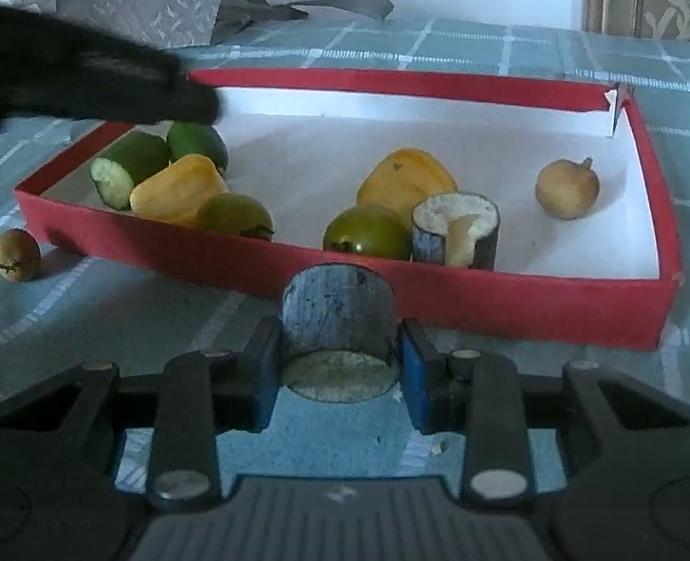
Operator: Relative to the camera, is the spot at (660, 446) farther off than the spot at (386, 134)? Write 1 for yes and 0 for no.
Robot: 0
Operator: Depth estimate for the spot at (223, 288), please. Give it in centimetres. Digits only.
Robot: 23.6
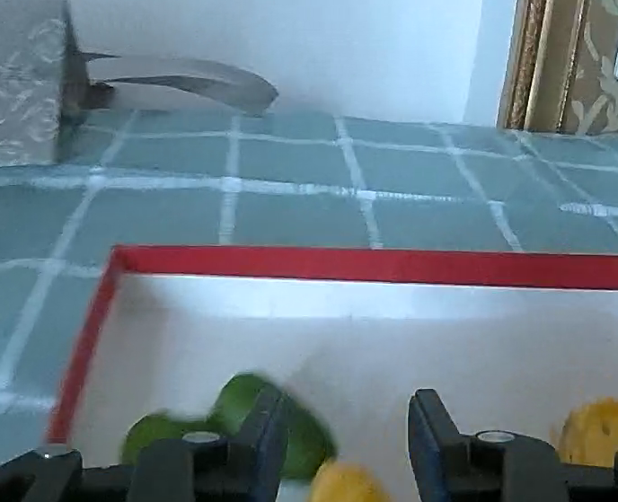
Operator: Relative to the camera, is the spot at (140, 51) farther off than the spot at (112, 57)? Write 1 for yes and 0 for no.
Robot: 1
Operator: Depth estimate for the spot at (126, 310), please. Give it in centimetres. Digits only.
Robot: 30.1
